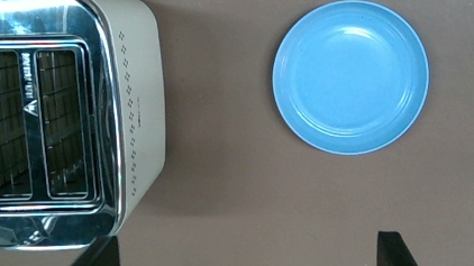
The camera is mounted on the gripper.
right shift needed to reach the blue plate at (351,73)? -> yes
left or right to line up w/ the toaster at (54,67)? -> left
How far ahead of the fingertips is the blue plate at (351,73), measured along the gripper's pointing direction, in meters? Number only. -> 0.406
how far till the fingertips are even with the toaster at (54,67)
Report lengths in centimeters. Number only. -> 24.4
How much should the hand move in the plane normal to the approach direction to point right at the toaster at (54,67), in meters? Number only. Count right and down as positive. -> (-0.199, -0.051)
